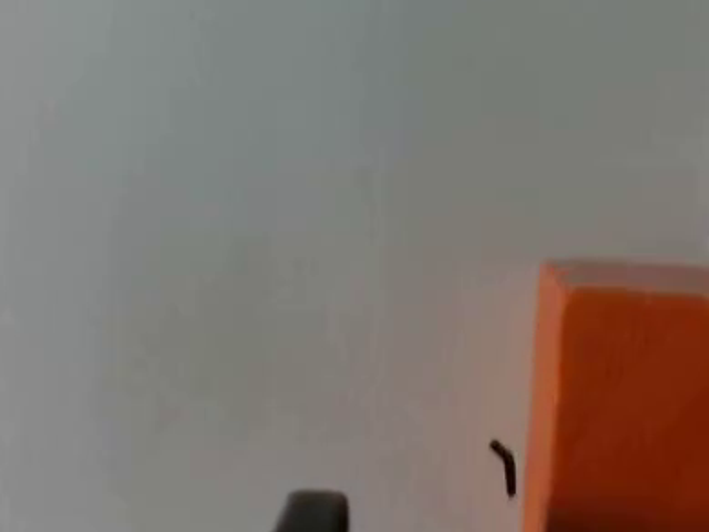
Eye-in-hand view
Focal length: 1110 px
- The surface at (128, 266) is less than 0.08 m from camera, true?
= Nope
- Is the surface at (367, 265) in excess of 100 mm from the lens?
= Yep
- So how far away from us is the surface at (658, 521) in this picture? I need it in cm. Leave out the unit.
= 12.3
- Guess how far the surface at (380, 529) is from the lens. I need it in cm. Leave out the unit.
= 18.1
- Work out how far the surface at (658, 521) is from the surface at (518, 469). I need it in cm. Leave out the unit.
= 5.5
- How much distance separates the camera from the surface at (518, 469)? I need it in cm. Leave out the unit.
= 17.7
